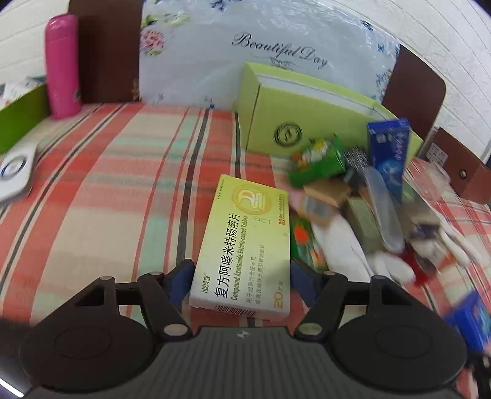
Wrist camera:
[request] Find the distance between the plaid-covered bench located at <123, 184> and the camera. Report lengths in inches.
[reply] Approximately 7.9 in.
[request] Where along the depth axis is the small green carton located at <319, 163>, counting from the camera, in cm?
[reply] Approximately 22.2 cm.
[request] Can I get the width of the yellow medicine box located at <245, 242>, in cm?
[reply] Approximately 5.7 cm.
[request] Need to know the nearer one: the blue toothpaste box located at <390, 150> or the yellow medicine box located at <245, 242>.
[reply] The yellow medicine box.
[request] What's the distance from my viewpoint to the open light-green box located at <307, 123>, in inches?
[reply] Approximately 9.9 in.
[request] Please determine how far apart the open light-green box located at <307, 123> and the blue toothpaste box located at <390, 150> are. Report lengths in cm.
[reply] Approximately 11.4 cm.
